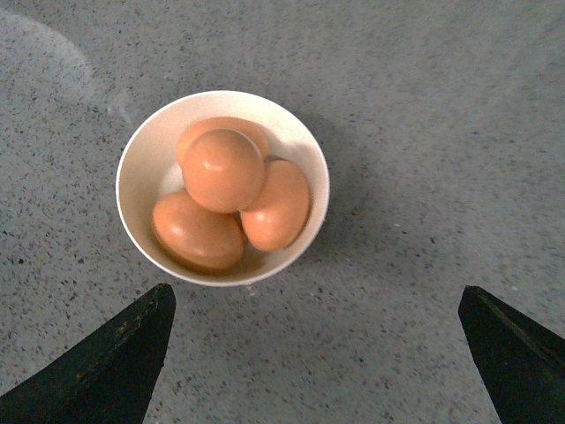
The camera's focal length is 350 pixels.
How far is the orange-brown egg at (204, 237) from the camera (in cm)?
19.8
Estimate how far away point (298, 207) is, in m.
0.20
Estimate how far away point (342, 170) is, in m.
0.26
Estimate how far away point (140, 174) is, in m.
0.21
